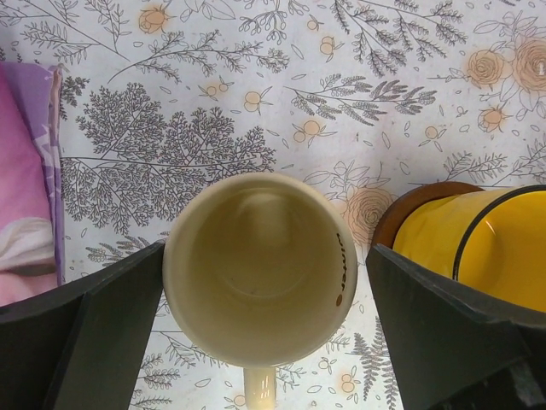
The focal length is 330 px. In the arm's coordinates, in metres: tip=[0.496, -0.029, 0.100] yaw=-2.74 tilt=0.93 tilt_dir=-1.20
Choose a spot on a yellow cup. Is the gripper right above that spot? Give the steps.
Yellow cup: at (482, 239)
Spot straight below the gripper: (264, 245)
Error right in the picture: about 0.150 m
Error up in the picture: about 0.003 m
Picture right, in the arm's axes = (cos(yaw), sin(yaw)) = (cos(-2.74), sin(-2.74)) = (-0.920, -0.391)
Picture up, in the arm's axes = (-sin(yaw), cos(yaw)) = (0.391, -0.920)
Move = error right * picture right + error up * picture up = 0.150 * (-0.920, -0.391) + 0.003 * (0.391, -0.920) = (-0.137, -0.061) m
Goal = tip + move = (0.496, -0.029) + (-0.137, -0.061) = (0.359, -0.090) m
Length of the move = sqrt((-0.137)^2 + (-0.061)^2) = 0.150 m
Lined up (within 0.02 m)? 0.150 >= 0.02, so no
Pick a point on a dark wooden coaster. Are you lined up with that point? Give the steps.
Dark wooden coaster: at (418, 196)
Spot straight below the gripper: (264, 245)
Error right in the picture: about 0.107 m
Error up in the picture: about 0.032 m
Picture right, in the arm's axes = (cos(yaw), sin(yaw)) = (cos(-2.74), sin(-2.74)) = (-0.920, -0.391)
Picture up, in the arm's axes = (-sin(yaw), cos(yaw)) = (0.391, -0.920)
Move = error right * picture right + error up * picture up = 0.107 * (-0.920, -0.391) + 0.032 * (0.391, -0.920) = (-0.086, -0.071) m
Goal = tip + move = (0.496, -0.029) + (-0.086, -0.071) = (0.410, -0.100) m
Length of the move = sqrt((-0.086)^2 + (-0.071)^2) = 0.112 m
Lined up (within 0.02 m)? 0.112 >= 0.02, so no
